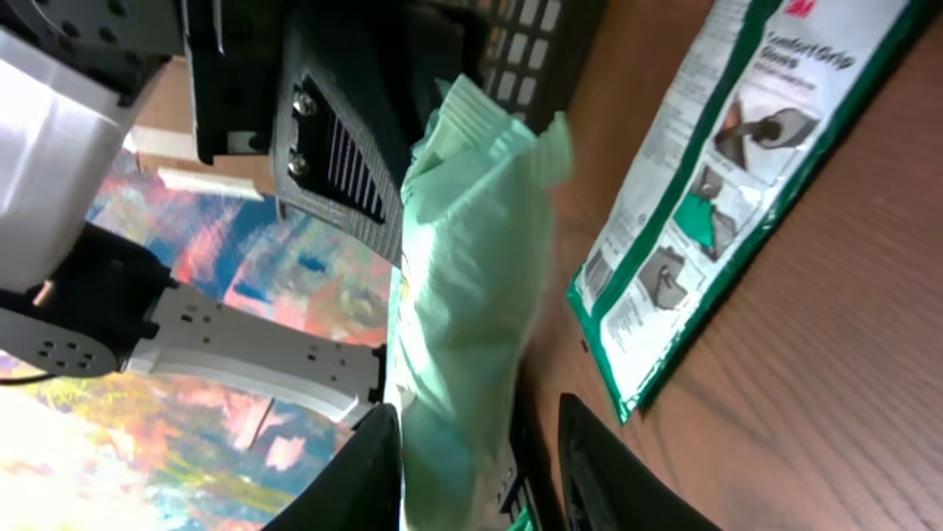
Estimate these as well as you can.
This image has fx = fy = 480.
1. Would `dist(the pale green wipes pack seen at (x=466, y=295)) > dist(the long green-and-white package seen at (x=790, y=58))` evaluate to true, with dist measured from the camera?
no
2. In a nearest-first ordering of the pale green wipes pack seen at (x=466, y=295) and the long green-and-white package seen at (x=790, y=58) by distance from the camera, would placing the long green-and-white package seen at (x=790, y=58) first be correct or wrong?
wrong
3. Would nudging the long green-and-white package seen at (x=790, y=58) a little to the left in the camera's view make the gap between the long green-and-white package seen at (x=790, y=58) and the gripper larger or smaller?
smaller
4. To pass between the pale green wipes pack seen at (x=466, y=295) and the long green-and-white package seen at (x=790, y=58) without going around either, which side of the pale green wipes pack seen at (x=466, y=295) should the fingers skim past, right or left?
right
